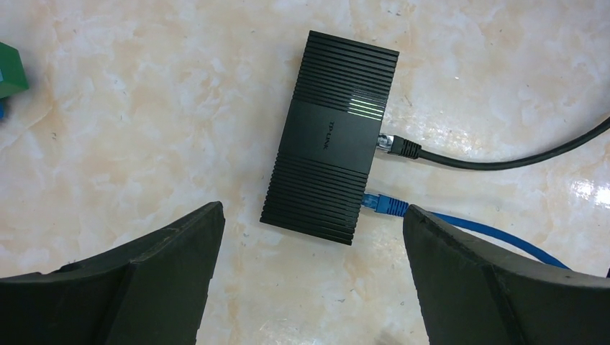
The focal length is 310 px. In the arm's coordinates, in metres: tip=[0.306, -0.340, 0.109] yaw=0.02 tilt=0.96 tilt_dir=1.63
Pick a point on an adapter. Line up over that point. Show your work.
Adapter: at (346, 73)
Spot straight below the gripper: (315, 209)
Offset right in the image: about 0.022 m
Offset up in the image: about 0.094 m
Image right, in the arm's axes = (cos(yaw), sin(yaw)) = (cos(0.02), sin(0.02)) = (1.000, 0.020)
Image up, in the arm's axes = (-sin(yaw), cos(yaw)) = (-0.020, 1.000)
Move = offset right * image right + offset up * image up = 0.022 * (1.000, 0.020) + 0.094 * (-0.020, 1.000) = (0.020, 0.094) m
New position = tip + move = (0.306, -0.340) + (0.020, 0.094) = (0.326, -0.246) m
Length of the move = sqrt(0.020^2 + 0.094^2) = 0.096 m
Lined up already (within 0.02 m)? 0.096 >= 0.02, so no
